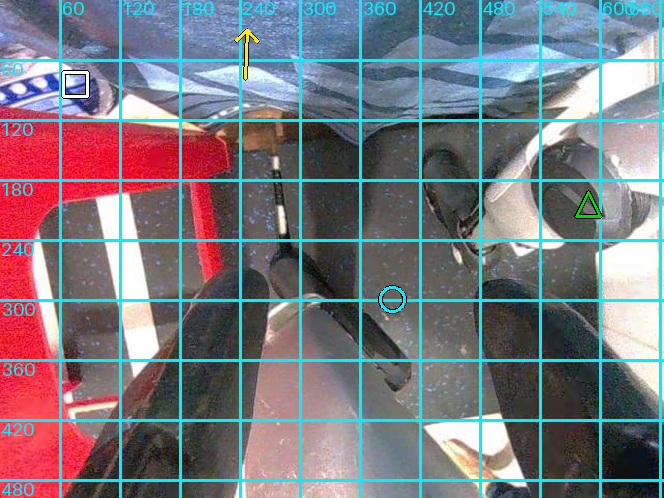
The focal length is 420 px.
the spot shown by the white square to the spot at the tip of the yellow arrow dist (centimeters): 43
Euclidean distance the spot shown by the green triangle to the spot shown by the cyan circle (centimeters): 43
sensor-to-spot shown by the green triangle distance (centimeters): 28
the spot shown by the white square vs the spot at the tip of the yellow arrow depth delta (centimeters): 30
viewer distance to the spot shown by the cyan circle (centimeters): 68
